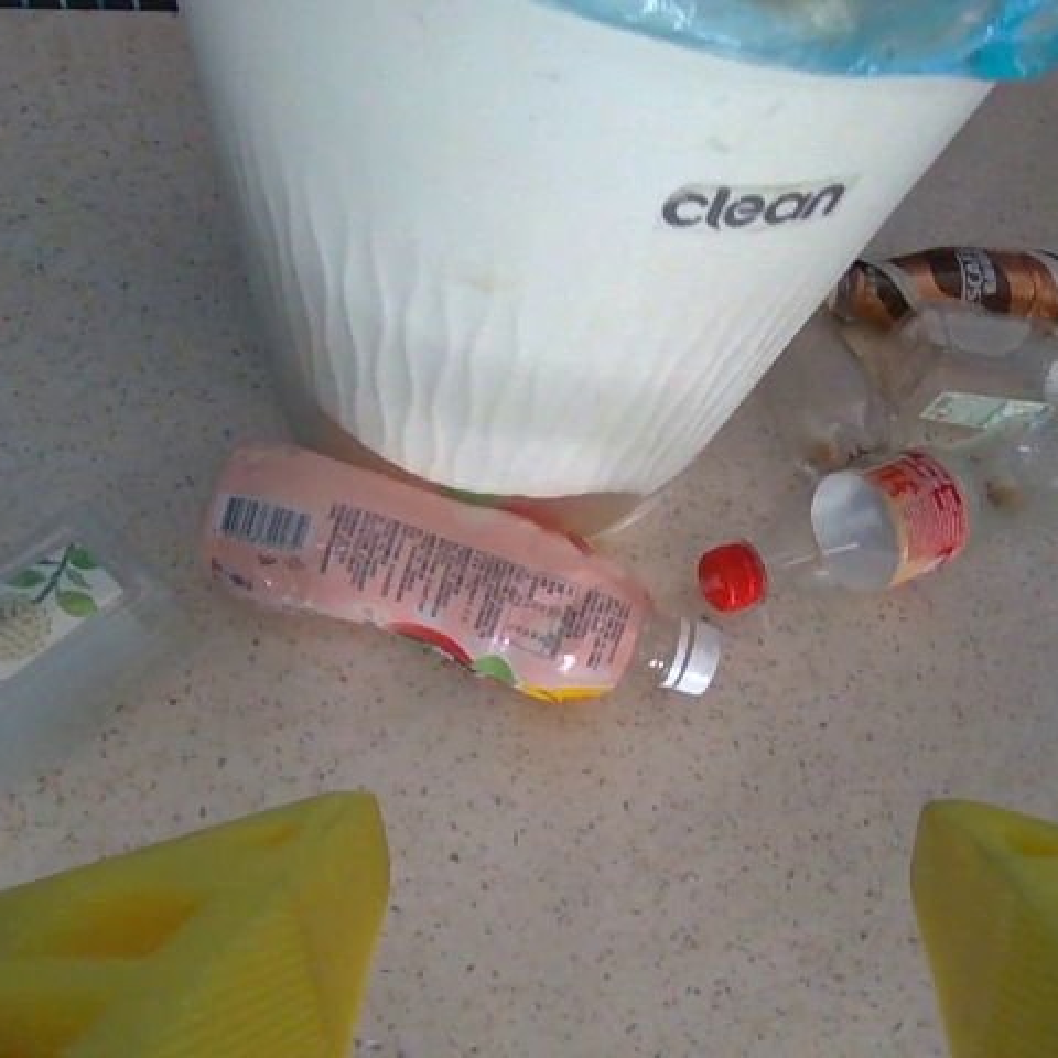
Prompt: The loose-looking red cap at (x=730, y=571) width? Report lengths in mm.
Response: I'd say 29 mm.

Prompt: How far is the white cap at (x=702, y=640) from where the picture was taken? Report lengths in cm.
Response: I'd say 35.2 cm.

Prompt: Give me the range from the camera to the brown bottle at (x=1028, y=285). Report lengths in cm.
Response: The camera is 50.4 cm from the brown bottle at (x=1028, y=285).

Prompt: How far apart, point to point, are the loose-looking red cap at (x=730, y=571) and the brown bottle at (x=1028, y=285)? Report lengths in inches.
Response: About 11.0 in.

